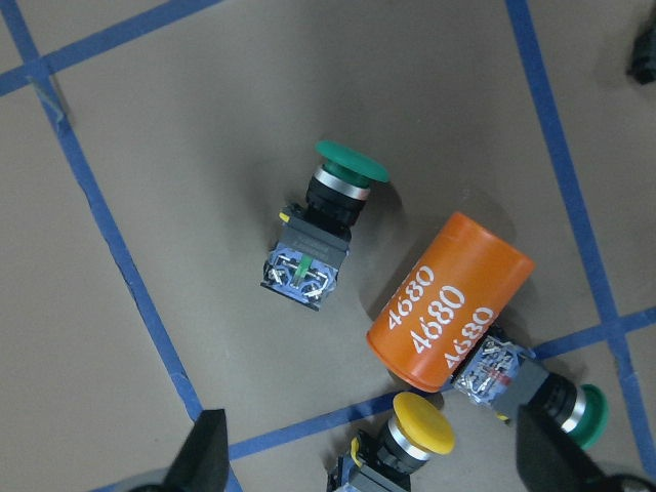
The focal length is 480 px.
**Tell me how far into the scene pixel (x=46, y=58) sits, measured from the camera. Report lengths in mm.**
243 mm

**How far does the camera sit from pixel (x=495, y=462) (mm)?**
285 mm

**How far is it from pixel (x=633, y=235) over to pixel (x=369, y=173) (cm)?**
15.0 cm

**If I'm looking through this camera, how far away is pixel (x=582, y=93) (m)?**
0.238 m

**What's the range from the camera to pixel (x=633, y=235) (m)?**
0.252 m

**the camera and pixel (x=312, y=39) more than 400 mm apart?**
No

